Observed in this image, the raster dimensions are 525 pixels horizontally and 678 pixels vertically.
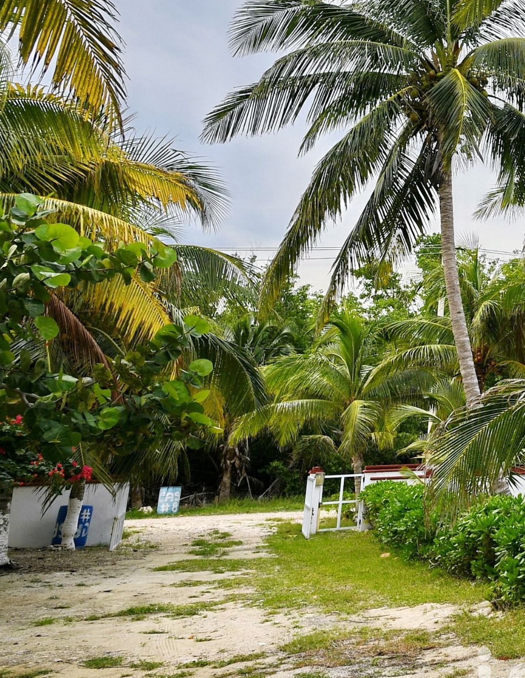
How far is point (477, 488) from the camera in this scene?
5749 mm

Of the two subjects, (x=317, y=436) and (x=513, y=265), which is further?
(x=513, y=265)

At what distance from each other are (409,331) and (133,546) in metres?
7.19

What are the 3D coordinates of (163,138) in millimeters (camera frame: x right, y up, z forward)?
(-1432, 2893, 10662)

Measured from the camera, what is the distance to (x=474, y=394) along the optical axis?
382 inches

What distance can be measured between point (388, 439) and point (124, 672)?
14.2m

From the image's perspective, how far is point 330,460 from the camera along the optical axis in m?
27.8

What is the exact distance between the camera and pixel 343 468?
91.7ft

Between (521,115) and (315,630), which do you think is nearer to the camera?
(315,630)

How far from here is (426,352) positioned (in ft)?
49.6

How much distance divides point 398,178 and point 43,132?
5.40m

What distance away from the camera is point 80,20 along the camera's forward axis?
161 inches

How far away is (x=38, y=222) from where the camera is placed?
245 centimetres

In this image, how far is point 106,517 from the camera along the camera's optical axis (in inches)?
554

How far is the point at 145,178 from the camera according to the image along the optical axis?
30.4 feet

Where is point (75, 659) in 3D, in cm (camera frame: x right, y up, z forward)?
(-150, -259, 596)

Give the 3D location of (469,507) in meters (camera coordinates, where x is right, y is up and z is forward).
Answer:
(1.67, -1.36, 5.94)

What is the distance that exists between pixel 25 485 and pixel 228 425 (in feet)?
36.1

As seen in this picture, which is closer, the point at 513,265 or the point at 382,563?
the point at 382,563

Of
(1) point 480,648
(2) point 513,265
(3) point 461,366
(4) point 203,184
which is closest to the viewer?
(1) point 480,648

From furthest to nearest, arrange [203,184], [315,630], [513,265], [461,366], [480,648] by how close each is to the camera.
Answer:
1. [513,265]
2. [203,184]
3. [461,366]
4. [315,630]
5. [480,648]

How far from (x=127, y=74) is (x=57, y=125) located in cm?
263

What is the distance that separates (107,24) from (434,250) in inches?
814
